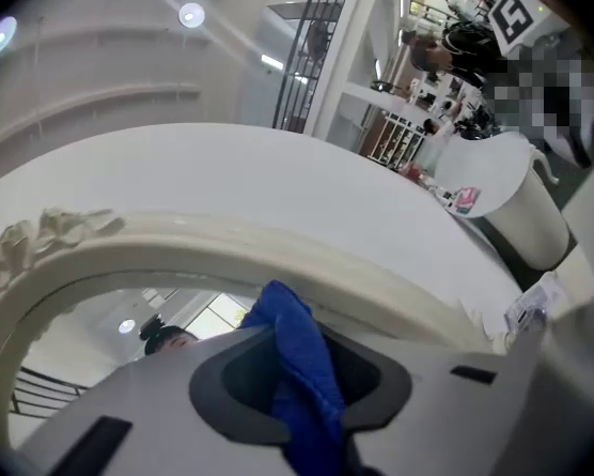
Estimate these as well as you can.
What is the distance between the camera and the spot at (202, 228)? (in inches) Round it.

That's 5 inches.

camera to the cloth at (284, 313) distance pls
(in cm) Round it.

Roughly 9 centimeters from the viewpoint.

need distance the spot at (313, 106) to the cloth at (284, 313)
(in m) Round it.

approx 3.78 meters

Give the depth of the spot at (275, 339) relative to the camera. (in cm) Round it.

Close to 9 centimeters.

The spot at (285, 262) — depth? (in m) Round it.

0.12 meters from the camera.

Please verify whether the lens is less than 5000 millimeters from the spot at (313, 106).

Yes

